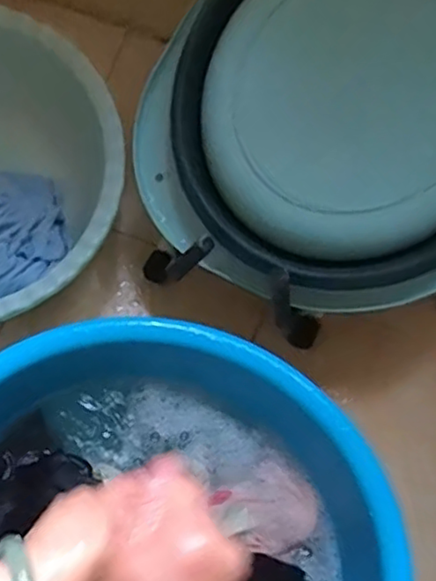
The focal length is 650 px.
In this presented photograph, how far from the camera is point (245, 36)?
26.45 inches

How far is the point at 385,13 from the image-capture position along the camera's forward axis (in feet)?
2.155

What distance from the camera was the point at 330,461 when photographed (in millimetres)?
665

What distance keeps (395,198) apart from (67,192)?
39.5cm

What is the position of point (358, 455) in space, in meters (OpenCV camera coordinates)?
(0.128, 0.157, 0.609)

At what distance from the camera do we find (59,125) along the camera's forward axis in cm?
80.5

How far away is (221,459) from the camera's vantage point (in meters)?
0.667

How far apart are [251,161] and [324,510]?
13.86 inches

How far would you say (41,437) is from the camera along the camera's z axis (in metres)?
0.648

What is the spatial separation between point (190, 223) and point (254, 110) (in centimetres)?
11.8

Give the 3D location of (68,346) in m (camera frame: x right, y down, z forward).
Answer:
(-0.147, 0.056, 0.619)

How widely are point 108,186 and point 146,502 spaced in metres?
0.470

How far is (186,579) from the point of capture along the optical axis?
0.300 meters

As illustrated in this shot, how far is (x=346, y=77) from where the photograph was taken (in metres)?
0.657

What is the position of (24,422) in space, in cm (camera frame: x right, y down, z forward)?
(-20.8, 14.0, 65.8)

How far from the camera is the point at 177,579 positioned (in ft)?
0.983

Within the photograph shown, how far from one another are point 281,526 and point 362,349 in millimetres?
267

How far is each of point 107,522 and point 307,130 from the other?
0.445 meters
